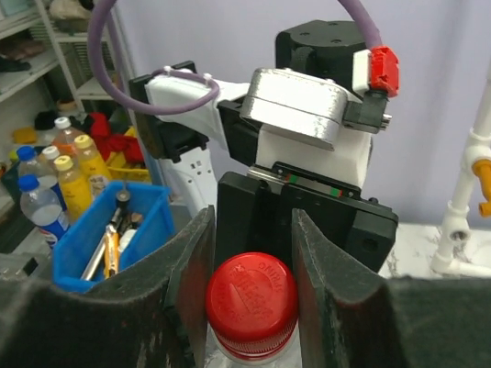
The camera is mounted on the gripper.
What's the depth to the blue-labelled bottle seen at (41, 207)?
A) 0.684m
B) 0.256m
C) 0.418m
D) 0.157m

A

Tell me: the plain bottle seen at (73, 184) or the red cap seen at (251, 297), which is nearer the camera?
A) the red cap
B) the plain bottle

A

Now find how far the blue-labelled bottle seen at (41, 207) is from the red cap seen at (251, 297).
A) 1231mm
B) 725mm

B

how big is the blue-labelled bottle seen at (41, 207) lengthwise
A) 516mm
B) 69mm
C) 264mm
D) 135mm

D

